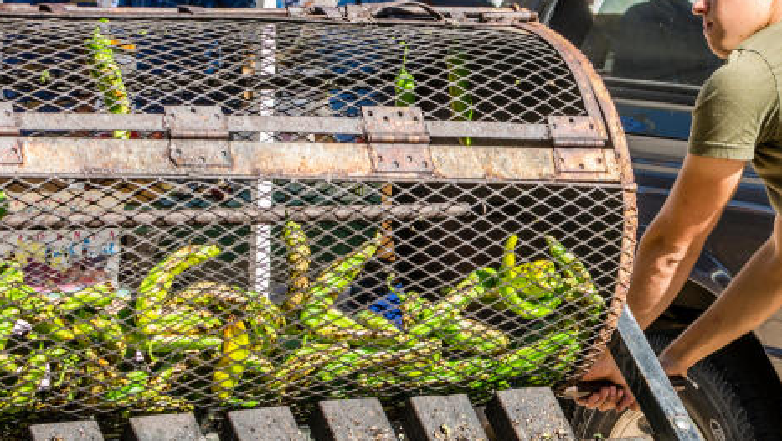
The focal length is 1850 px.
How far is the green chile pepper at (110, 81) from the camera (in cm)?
322.6
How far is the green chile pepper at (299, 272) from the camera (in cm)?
325.0
